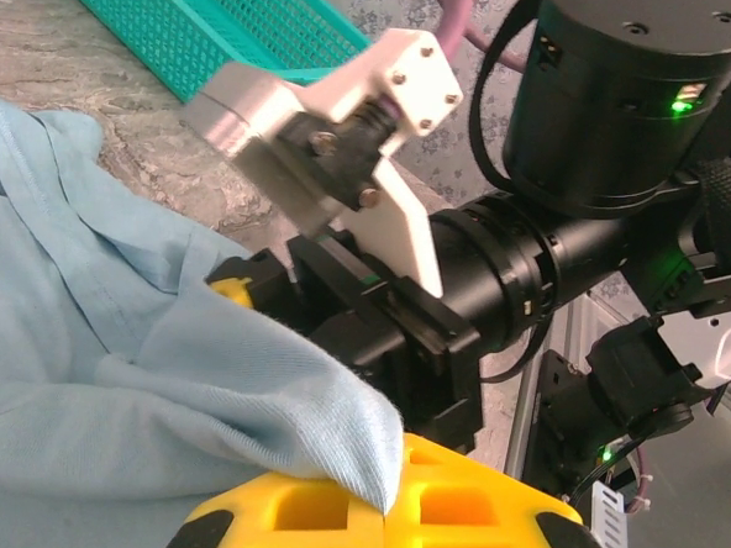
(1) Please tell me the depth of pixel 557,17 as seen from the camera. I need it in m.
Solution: 0.127 metres
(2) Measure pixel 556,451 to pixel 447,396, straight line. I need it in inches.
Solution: 14.3 inches
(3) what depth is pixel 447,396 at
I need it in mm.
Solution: 137 millimetres
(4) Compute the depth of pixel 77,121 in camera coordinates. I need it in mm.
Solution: 399 millimetres
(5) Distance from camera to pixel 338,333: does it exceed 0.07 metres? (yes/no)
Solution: yes
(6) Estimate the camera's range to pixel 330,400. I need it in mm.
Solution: 77 millimetres
